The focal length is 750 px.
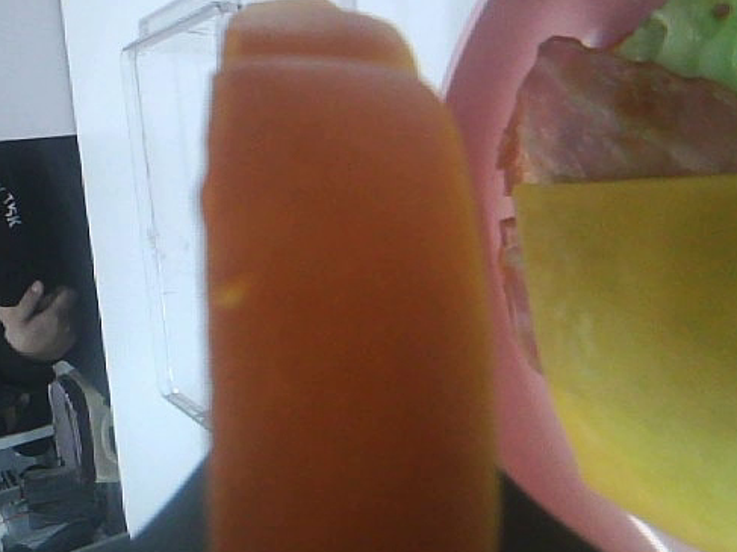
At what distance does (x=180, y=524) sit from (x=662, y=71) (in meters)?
0.14

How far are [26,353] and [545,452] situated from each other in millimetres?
1041

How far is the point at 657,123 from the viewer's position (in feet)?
0.54

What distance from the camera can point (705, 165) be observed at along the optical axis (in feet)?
0.51

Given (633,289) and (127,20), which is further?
(127,20)

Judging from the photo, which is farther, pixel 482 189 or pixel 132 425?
pixel 132 425

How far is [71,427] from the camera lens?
2.46 metres

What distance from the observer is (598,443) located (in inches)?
7.46

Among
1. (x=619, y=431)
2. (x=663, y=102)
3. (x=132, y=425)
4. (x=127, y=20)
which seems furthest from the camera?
(x=132, y=425)

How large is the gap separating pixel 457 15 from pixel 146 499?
0.54 meters

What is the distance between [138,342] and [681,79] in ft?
1.73

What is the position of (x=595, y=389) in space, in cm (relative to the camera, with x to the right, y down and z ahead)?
(5.5, 2.7, 18.8)

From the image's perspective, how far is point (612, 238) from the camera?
0.570 feet

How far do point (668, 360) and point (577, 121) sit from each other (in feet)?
0.19

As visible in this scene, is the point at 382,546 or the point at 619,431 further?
the point at 619,431

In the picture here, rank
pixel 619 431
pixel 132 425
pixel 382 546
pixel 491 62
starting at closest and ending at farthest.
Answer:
pixel 382 546, pixel 619 431, pixel 491 62, pixel 132 425

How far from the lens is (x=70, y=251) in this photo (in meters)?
1.09

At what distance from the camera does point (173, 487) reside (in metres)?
0.59

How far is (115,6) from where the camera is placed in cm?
54.2

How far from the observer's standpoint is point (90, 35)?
606mm

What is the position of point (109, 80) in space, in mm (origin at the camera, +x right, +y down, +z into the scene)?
(-202, -152, 576)

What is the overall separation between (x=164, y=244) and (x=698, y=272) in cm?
36.9

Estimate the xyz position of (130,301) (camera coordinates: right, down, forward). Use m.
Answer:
(-0.195, 0.021, 0.612)
